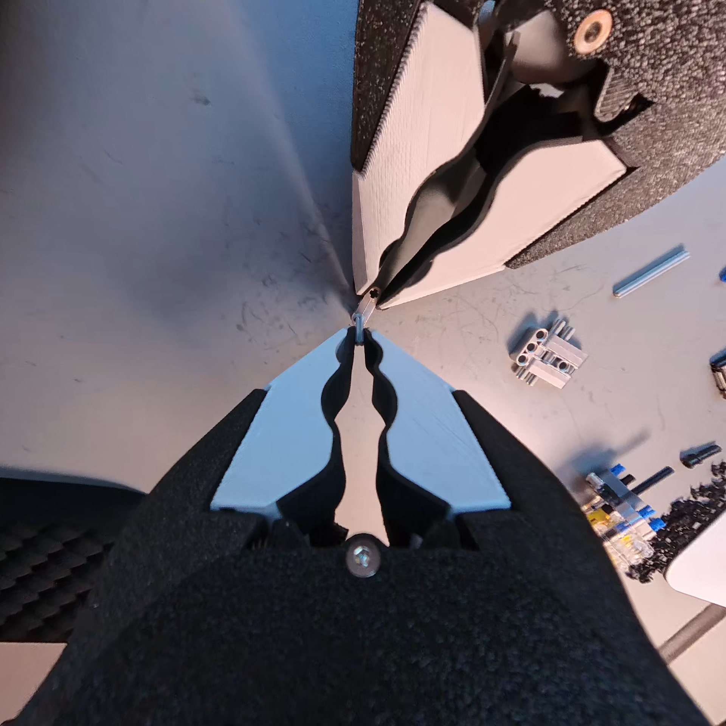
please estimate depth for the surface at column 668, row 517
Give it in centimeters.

23.0

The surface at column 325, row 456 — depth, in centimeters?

7.4

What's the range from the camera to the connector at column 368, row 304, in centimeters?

16.3

